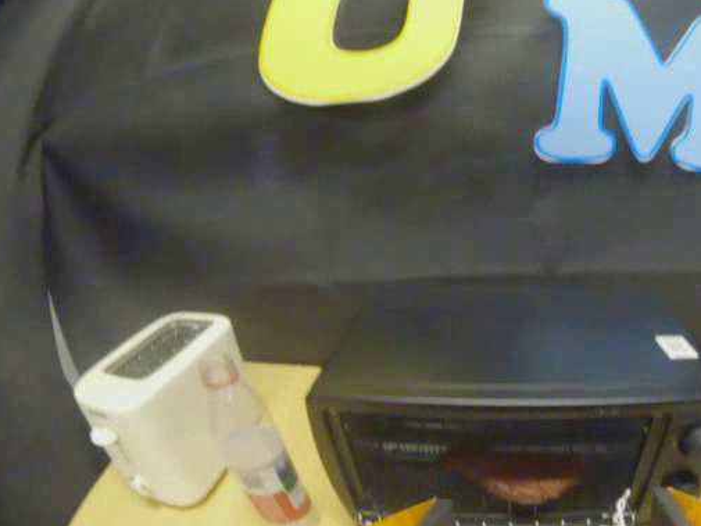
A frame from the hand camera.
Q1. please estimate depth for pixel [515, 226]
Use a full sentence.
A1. Pixel [515, 226] sits 59.5 cm from the camera.

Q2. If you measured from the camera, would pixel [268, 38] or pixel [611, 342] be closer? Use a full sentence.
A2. Of pixel [268, 38] and pixel [611, 342], the lower depth value goes to pixel [611, 342].

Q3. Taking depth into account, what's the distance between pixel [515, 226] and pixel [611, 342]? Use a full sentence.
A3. The vector from pixel [515, 226] to pixel [611, 342] has a length of 28.5 cm.

